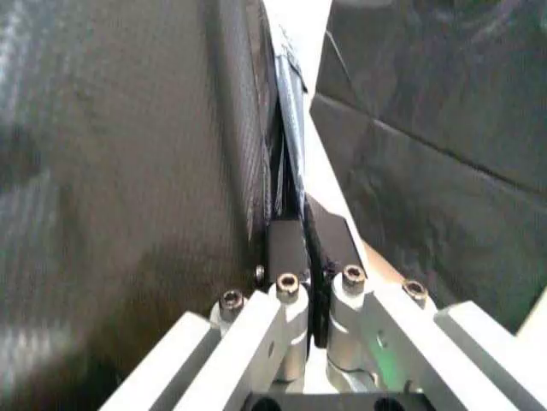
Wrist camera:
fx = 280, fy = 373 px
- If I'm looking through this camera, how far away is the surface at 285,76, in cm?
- about 12.8 cm
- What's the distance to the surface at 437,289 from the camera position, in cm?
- about 30.7 cm
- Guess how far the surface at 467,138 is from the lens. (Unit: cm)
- about 27.0 cm
